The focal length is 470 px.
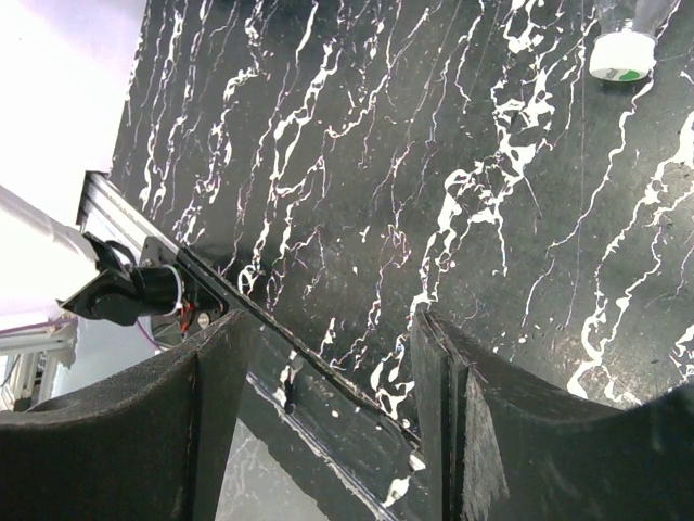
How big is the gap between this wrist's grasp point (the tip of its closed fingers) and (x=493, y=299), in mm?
234

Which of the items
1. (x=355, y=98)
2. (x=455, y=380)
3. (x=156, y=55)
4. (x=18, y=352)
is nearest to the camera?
(x=455, y=380)

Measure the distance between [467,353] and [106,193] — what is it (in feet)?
2.569

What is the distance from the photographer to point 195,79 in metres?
0.600

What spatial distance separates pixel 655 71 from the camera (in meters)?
0.287

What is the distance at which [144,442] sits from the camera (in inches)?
2.93

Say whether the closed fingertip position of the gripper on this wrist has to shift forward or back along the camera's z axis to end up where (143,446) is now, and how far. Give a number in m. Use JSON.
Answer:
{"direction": "back", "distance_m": 0.075}

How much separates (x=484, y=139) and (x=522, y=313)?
134 mm

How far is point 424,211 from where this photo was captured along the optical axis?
0.391m

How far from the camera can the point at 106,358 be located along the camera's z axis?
752 mm

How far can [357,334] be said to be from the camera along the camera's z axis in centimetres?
43.3

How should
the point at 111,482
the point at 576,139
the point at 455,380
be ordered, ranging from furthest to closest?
the point at 576,139 > the point at 455,380 > the point at 111,482

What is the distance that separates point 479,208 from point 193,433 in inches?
11.97

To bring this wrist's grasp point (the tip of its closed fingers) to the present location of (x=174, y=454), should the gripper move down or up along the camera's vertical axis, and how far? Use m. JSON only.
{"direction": "down", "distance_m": 0.017}

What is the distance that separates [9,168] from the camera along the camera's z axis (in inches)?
28.26

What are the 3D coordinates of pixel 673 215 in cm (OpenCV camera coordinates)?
(20.0, -2.7, 28.1)

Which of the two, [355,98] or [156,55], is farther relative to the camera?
[156,55]

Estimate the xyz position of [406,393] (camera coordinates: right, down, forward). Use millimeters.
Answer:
(51, 113, 400)

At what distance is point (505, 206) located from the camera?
347 mm

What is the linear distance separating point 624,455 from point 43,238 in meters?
0.500

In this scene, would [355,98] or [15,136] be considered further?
[15,136]

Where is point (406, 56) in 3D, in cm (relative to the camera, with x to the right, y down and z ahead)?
(5.1, -17.5, 40.3)

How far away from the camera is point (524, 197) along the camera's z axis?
33.8cm

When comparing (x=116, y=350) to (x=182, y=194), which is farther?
(x=116, y=350)

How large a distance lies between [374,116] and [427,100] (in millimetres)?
54

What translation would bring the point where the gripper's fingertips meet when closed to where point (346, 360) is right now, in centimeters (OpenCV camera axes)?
(0.5, 7.5, 29.2)

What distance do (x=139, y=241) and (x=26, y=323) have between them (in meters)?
0.310
